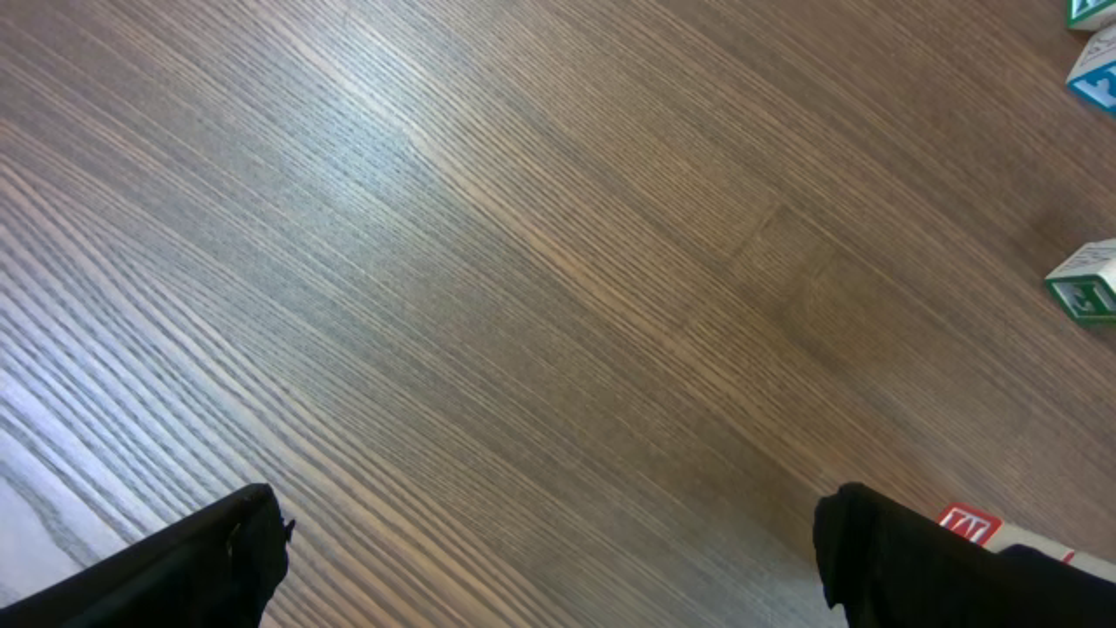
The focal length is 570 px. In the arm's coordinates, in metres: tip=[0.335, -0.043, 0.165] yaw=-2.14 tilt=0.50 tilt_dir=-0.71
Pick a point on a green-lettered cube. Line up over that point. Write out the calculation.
Green-lettered cube: pixel (1083, 279)
Spot straight below the gripper: (532, 399)
Gap right in the image: about 0.265 m
Gap up in the image: about 0.059 m
Image right, in the arm's axes = (cos(yaw), sin(yaw)) = (cos(-2.14), sin(-2.14)) = (-0.539, -0.842)
Image up, in the arm's axes = (-sin(yaw), cos(yaw)) = (0.842, -0.539)
Move = gap right * image right + gap up * image up = 0.265 * (-0.539, -0.842) + 0.059 * (0.842, -0.539) = (-0.093, -0.255) m
Goal = tip + move = (0.335, -0.043) + (-0.093, -0.255) = (0.242, -0.298) m
Distance to move = sqrt((-0.093)^2 + (-0.255)^2) = 0.271 m
Lined up to begin with (within 0.02 m)? 0.271 >= 0.02, so no
